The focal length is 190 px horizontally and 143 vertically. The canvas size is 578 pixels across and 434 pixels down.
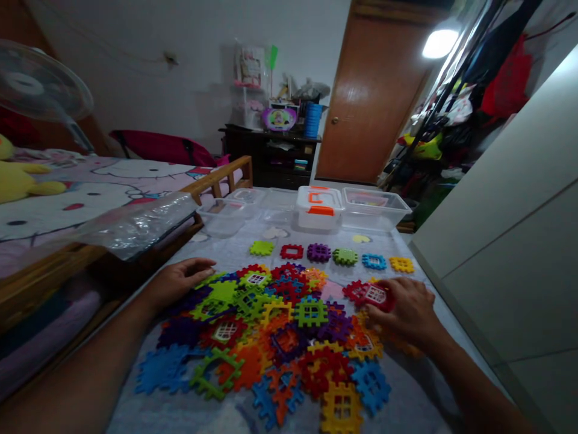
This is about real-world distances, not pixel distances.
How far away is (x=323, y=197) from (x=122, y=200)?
2.664ft

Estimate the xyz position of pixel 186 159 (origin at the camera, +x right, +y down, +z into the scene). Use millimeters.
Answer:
(-628, -477, 1220)

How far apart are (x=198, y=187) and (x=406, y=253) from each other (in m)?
0.704

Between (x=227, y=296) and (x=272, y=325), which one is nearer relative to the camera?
(x=272, y=325)

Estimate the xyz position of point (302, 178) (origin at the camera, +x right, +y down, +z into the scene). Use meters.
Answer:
(0.152, -0.535, 1.928)

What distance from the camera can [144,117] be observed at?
199.5 cm

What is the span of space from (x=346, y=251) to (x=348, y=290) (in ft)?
0.391

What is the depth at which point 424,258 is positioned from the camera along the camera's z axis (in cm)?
112.3

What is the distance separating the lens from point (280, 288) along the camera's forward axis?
13.97 inches

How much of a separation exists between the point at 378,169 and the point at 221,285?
2775mm

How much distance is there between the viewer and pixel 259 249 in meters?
0.479

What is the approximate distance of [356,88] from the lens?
1.844m

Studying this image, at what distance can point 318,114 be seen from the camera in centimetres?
168.3

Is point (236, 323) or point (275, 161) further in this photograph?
point (275, 161)

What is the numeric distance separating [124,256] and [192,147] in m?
1.063

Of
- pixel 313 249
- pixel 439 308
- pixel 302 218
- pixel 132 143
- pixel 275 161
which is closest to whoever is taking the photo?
pixel 313 249

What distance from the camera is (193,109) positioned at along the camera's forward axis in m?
2.050

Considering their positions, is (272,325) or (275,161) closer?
(272,325)

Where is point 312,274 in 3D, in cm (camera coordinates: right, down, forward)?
(5.3, 16.4, 40.3)

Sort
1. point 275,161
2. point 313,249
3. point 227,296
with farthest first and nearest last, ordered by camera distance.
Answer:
point 275,161
point 313,249
point 227,296

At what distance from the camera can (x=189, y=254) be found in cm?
46.4

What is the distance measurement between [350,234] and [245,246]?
314mm

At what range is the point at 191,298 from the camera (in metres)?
0.335
